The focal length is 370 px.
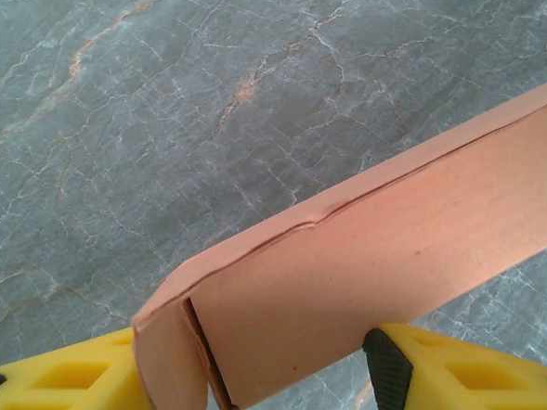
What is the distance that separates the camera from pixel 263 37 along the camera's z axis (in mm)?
237

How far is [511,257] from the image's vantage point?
0.09 metres

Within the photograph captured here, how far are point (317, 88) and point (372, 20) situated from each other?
0.209 ft

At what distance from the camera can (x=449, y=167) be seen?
0.287 feet

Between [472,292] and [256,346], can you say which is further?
[472,292]

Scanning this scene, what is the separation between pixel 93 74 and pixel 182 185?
10.0 cm

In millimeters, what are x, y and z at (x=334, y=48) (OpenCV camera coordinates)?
(39, -100, 234)

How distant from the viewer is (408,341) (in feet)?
0.26

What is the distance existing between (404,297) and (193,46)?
21.1 centimetres

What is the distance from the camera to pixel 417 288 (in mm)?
91

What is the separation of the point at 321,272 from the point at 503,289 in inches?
6.09

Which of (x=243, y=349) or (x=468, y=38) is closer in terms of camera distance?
(x=243, y=349)

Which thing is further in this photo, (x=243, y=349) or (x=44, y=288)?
(x=44, y=288)

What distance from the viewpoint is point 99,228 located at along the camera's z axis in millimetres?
205

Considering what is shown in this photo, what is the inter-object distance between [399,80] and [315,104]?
2.18 inches

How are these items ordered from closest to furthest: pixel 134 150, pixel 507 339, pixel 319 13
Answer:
pixel 507 339 < pixel 134 150 < pixel 319 13

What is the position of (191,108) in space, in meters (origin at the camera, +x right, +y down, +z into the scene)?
(-0.050, -0.060, 0.224)

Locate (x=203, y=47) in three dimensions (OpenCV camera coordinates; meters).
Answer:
(-0.045, -0.103, 0.236)

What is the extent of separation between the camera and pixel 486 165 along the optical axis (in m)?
0.09

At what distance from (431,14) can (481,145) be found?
0.20 meters

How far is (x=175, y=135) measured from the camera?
21.9 centimetres

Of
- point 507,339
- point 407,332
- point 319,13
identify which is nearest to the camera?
point 407,332

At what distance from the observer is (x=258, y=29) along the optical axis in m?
0.24
